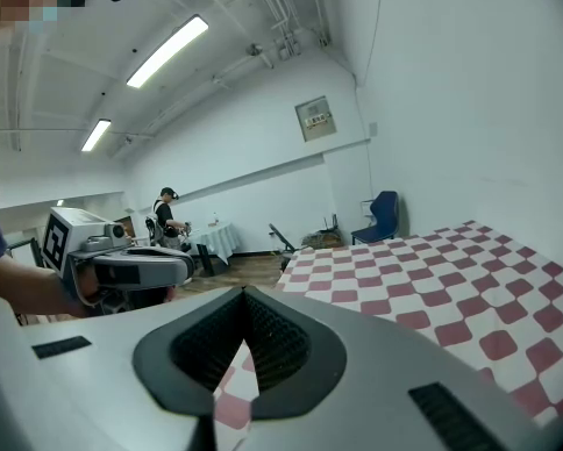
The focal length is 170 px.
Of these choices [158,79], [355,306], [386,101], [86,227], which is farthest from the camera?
[158,79]

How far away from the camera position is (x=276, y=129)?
236.5cm

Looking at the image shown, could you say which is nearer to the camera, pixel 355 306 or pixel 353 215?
pixel 355 306

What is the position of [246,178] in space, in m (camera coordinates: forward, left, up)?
(2.765, 0.570, 0.771)

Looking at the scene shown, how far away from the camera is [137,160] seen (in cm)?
324.9

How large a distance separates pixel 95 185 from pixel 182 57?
12.218ft

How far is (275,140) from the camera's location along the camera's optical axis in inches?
95.15

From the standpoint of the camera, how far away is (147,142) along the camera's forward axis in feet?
9.90

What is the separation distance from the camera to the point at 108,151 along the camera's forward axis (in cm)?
292.5

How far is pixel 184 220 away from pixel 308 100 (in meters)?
3.24

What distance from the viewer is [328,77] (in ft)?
6.42

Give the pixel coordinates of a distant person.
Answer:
[161, 209]

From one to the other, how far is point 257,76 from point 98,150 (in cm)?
429.9

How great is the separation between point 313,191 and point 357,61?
176.4 cm

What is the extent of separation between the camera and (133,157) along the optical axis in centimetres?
327.4

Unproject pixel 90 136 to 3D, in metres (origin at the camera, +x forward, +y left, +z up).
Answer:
(1.599, 3.108, 1.396)

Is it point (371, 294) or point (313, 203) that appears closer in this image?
point (371, 294)

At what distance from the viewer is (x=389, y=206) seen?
1.76 meters
